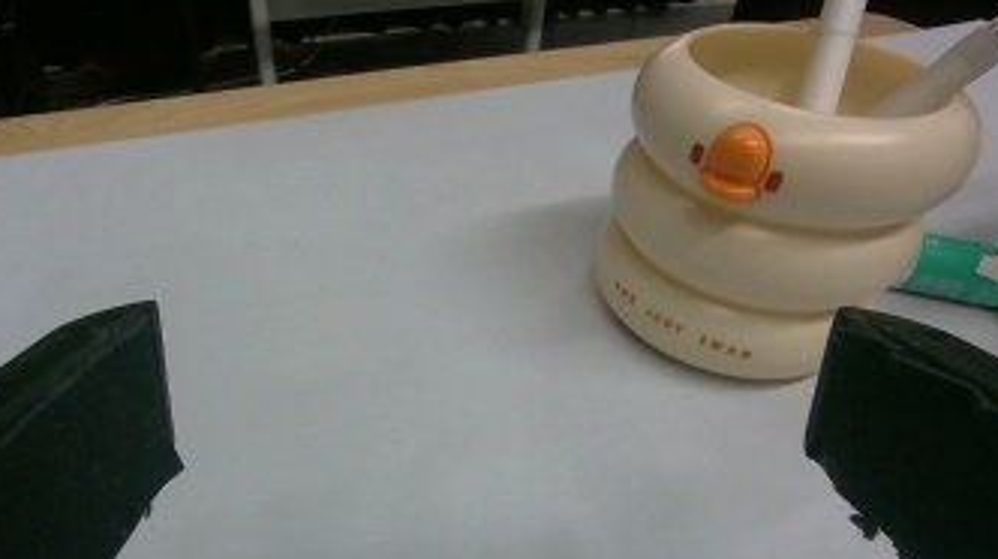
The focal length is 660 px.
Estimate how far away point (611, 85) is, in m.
0.434
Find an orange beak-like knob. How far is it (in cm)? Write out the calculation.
Position in the image: (737, 157)
Edges: (726, 199), (747, 124)
Apparent size = sqrt((747 - 726)^2 + (199 - 124)^2) = 78 px
Real size: about 2.1 cm
Distance = focal length * real size / apparent size = 660 * 2.1 / 78 = 17.8 cm
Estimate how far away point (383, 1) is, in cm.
169.2
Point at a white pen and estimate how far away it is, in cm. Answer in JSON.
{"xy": [981, 49], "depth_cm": 18.0}
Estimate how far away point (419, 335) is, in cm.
25.0
